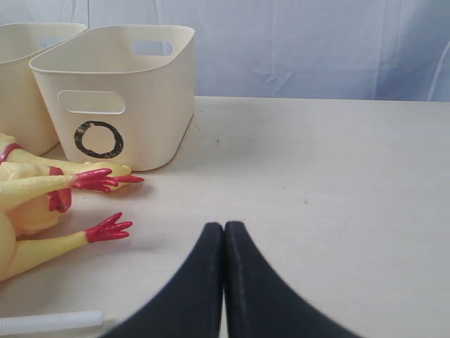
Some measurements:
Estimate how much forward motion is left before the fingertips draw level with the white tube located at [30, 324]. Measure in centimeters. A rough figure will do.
11 cm ahead.

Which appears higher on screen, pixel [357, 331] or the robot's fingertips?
In the image, the robot's fingertips appear higher than pixel [357, 331].

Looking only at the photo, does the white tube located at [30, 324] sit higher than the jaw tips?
No.

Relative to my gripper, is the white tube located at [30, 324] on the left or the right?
Easy: left.

